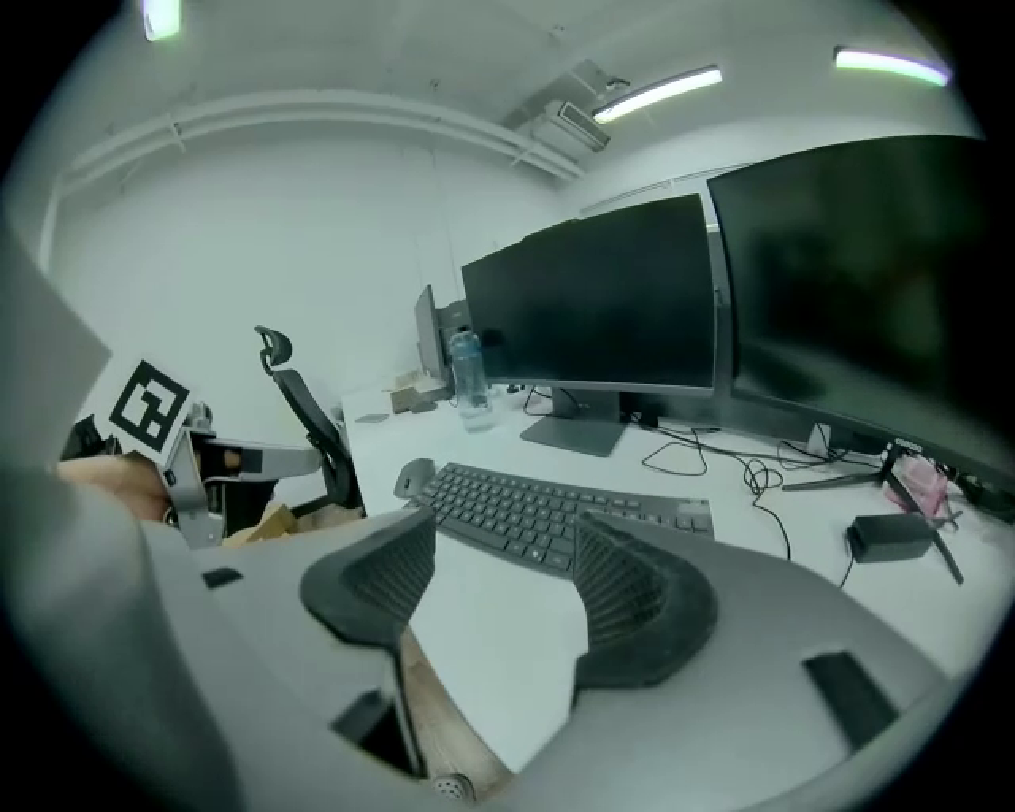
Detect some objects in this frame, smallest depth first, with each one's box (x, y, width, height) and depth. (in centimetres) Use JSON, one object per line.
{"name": "black keyboard", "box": [409, 463, 303, 114], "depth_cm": 29.0}
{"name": "black computer monitor", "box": [463, 195, 252, 208], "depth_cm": 36.9}
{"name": "black computer mouse", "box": [393, 458, 42, 40], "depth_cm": 41.2}
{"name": "clear blue water bottle", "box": [450, 331, 45, 102], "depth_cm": 59.7}
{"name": "black computer monitor", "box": [414, 285, 33, 96], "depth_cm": 84.8}
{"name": "black office chair", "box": [255, 325, 107, 183], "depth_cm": 88.5}

